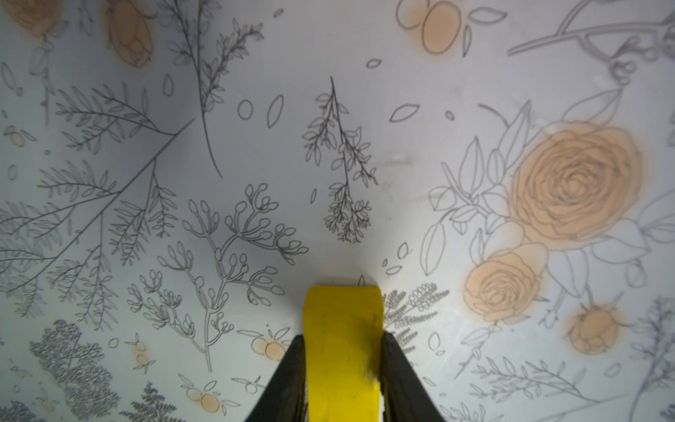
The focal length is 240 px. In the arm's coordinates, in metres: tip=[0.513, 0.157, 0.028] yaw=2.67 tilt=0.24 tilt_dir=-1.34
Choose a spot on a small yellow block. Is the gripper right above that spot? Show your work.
Small yellow block: at (343, 312)
Spot straight below the gripper: (342, 347)
Offset right in the picture ≈ 0.000 m
Offset up in the picture ≈ 0.017 m
Picture right, in the arm's axes = (cos(yaw), sin(yaw)) = (cos(2.67), sin(2.67)) = (-0.891, 0.454)
Picture up, in the arm's axes = (-sin(yaw), cos(yaw)) = (-0.454, -0.891)
Move = offset right × picture right + offset up × picture up = 0.000 × (-0.891, 0.454) + 0.017 × (-0.454, -0.891) = (-0.008, -0.015) m
Goal = tip + move = (0.513, 0.157) + (-0.008, -0.015) = (0.505, 0.142) m
Length of the move = √((-0.008)² + (-0.015)²) = 0.017 m
Lined up (within 0.02 m)? 0.017 < 0.02, so yes
